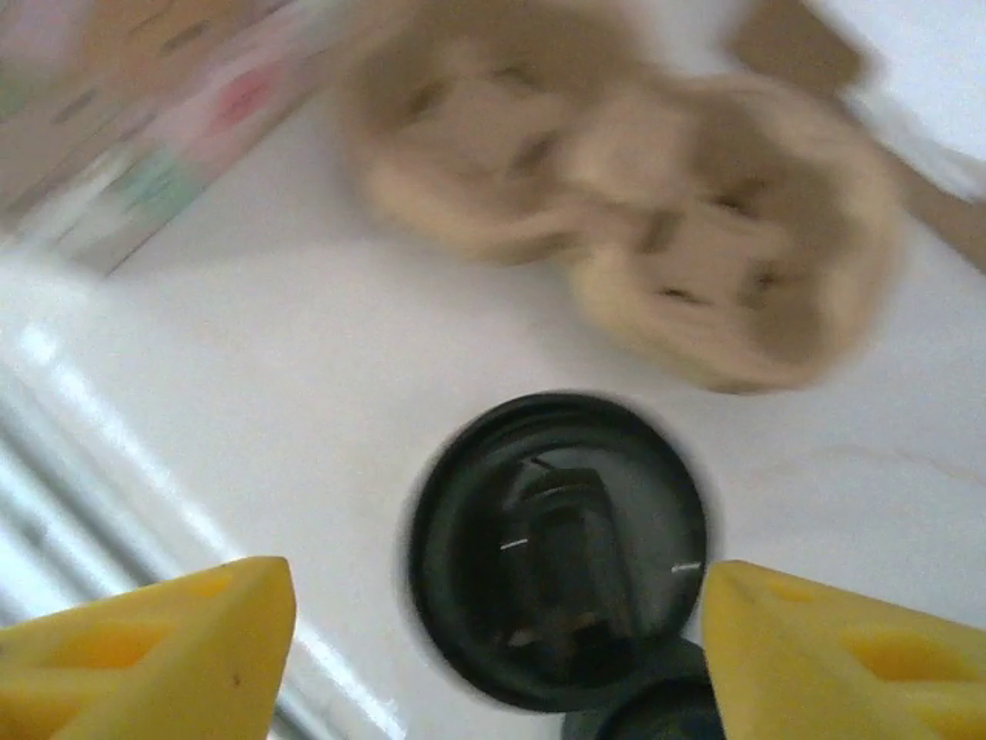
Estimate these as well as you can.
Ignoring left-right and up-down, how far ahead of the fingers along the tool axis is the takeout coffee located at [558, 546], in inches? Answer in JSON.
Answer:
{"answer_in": 2.0}
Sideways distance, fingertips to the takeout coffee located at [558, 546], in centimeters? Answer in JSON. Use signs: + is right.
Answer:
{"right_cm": 1.6}
